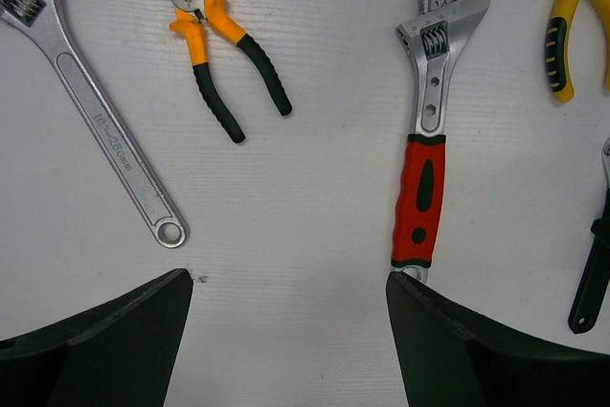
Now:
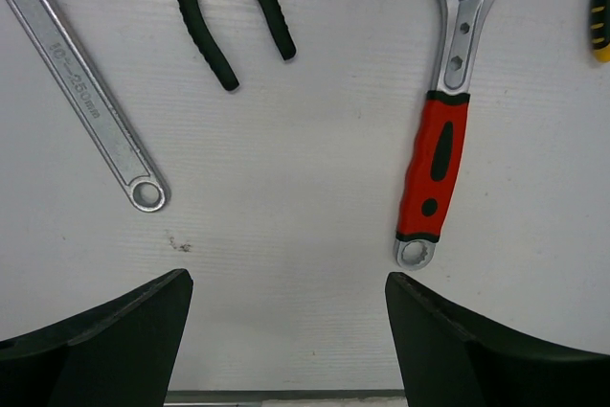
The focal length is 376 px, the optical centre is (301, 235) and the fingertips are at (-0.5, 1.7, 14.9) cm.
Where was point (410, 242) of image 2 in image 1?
[404, 268]
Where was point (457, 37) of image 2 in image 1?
[429, 89]
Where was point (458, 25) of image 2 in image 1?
[429, 79]
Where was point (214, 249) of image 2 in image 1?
[228, 279]
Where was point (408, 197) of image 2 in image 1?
[399, 227]
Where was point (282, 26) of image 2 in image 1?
[279, 89]
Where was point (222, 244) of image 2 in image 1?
[235, 275]
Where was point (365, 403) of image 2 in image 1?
out of view
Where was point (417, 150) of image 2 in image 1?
[403, 185]
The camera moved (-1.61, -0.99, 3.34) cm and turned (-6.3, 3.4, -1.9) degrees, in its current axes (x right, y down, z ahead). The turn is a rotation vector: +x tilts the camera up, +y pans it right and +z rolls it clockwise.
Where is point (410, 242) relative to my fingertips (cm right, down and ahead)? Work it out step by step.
In image 1: (404, 268)
Lens distortion: small
With the camera's turn undone = (404, 268) rotated by (6.3, -3.4, 1.9) degrees = (380, 229)
Shift in x = 380 - 410 = -30 px
Pixels from centre = 380 - 301 = 79 px
Depth = (focal length * move right - pixels from centre * move ahead) / shift = (376 * (-1.61) - 79 * 3.34) / (-30) = (-605.36 - 263.86) / (-30) = -869.22 / (-30) = 29.0 cm
Right of the camera = (x - centre x) * depth / focal length = (410 - 301) * 29.0 / 376 = 8.4 cm
Down from the camera = (y - centre y) * depth / focal length = (242 - 235) * 29.0 / 376 = 0.5 cm
Offset = (right, down, depth) - fingertips = (8.4, 0.5, 29.0) - (-0.5, 1.7, 14.9) = (8.9, -1.2, 14.1) cm
Between the fingers? no
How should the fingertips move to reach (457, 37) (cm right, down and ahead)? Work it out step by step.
In image 1: (429, 89)
Lens distortion: small
With the camera's turn undone = (429, 89) rotated by (6.3, -3.4, 1.9) degrees = (416, 47)
Shift in x = 416 - 457 = -41 px
Pixels from centre = 416 - 301 = 115 px
Depth = (focal length * move right - pixels from centre * move ahead) / shift = (376 * (-1.61) - 115 * 3.34) / (-41) = (-605.36 - 384.1) / (-41) = -989.46 / (-41) = 24.1 cm
Right of the camera ~ 10.1 cm
Down from the camera ~ -12.9 cm
Offset = (right, down, depth) - fingertips = (10.1, -12.9, 24.1) - (-0.5, 1.7, 14.9) = (10.6, -14.6, 9.2) cm
Between the fingers? no
